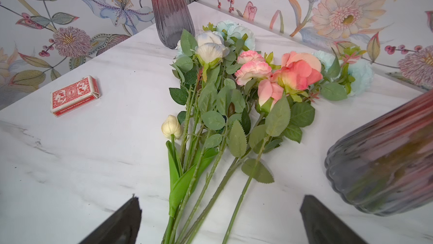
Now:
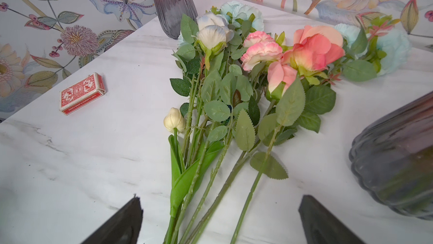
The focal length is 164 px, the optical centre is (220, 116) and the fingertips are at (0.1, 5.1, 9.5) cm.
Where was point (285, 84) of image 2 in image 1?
[273, 100]
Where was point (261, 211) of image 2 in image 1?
[250, 211]
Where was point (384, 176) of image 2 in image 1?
[350, 181]
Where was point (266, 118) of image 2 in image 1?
[256, 128]
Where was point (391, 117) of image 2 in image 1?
[357, 132]
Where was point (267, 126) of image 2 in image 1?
[257, 136]
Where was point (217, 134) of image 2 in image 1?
[213, 141]
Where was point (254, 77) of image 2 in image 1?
[246, 91]
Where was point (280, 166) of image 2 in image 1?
[267, 172]
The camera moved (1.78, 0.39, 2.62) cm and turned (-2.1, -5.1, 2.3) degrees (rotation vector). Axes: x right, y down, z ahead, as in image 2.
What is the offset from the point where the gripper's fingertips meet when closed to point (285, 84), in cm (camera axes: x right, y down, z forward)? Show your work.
Same point in image 1: (273, 100)
Lens distortion: small
With the camera's turn undone = (273, 100) rotated by (2.1, 5.1, -2.3) degrees = (289, 91)
Parallax in y = 91 - 84 = 7 px, too small to triangulate
Depth by eye ≈ 25.0 cm
Right of the camera ≈ 10.0 cm
Down from the camera ≈ -4.4 cm
From the fingertips = (right, down, depth) - fingertips = (10.0, -4.4, 25.0) - (0.1, 5.1, 9.5) = (9.9, -9.5, 15.5) cm
Would closing now pinch that exact spot? no
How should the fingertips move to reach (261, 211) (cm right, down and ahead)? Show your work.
Same point in image 1: (250, 211)
Lens distortion: small
With the camera's turn undone = (250, 211) rotated by (2.1, 5.1, -2.3) degrees = (268, 203)
Parallax in y = 203 - 211 = -8 px, too small to triangulate
Depth by eye ≈ 21.6 cm
Right of the camera ≈ 5.5 cm
Down from the camera ≈ 11.7 cm
From the fingertips = (right, down, depth) - fingertips = (5.5, 11.7, 21.6) - (0.1, 5.1, 9.5) = (5.4, 6.6, 12.1) cm
Would closing now pinch that exact spot? no
